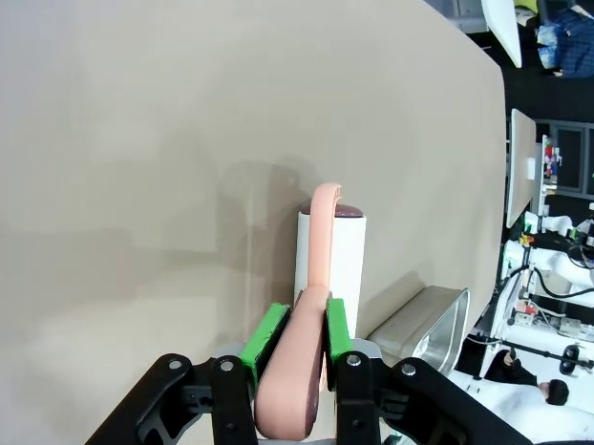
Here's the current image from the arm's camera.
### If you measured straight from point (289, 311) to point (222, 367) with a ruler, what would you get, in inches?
2.1 inches

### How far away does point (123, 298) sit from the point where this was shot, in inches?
6.0 inches

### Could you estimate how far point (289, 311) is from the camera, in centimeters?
15.1 centimeters

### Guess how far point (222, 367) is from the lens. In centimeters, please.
10.3 centimeters

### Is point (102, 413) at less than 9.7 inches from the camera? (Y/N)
Y

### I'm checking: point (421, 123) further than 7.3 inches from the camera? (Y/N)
Y

